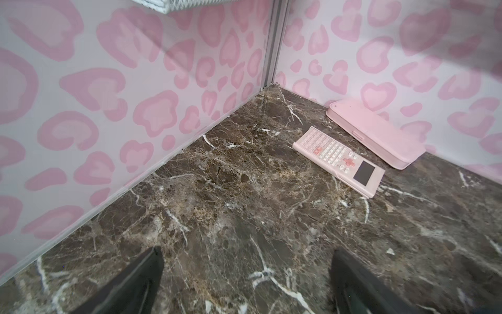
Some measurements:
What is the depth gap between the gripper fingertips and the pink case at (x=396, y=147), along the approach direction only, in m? 0.267 meters
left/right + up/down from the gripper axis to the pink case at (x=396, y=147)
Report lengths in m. 0.312 meters right and 0.060 meters down
